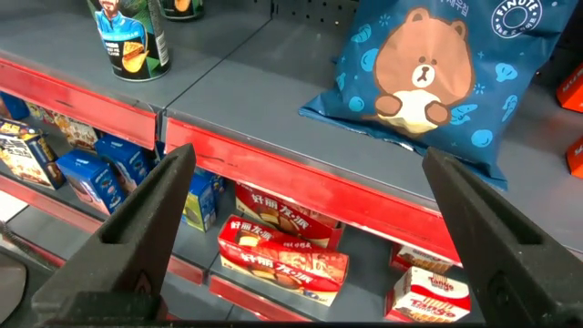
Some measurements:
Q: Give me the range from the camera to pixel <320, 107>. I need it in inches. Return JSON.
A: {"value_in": 12.4}
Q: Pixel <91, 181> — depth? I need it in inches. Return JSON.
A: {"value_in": 23.5}
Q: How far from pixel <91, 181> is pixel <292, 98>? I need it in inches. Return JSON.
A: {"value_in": 19.3}
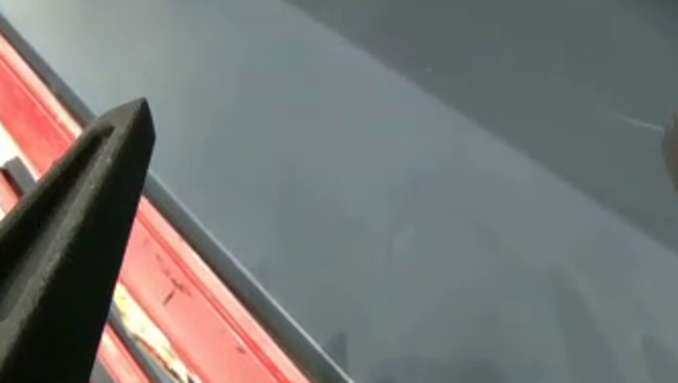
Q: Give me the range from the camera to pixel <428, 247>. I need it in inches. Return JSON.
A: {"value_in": 9.6}
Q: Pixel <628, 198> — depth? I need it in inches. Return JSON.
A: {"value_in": 10.1}
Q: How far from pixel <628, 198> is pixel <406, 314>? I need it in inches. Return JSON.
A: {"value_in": 4.0}
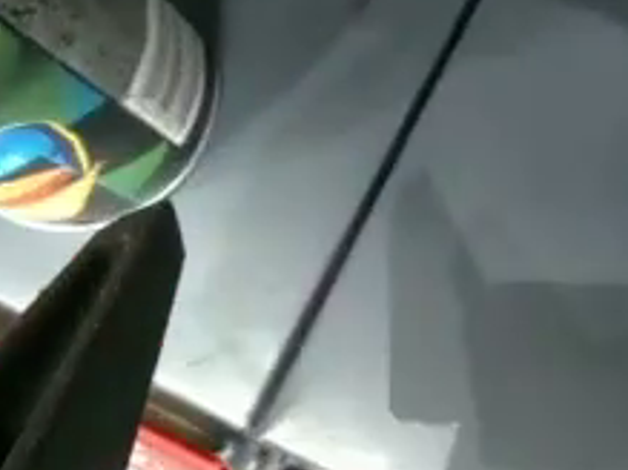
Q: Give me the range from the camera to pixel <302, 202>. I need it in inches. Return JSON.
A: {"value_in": 9.2}
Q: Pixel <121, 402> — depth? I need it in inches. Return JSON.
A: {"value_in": 4.2}
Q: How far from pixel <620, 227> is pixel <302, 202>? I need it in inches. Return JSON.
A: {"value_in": 3.0}
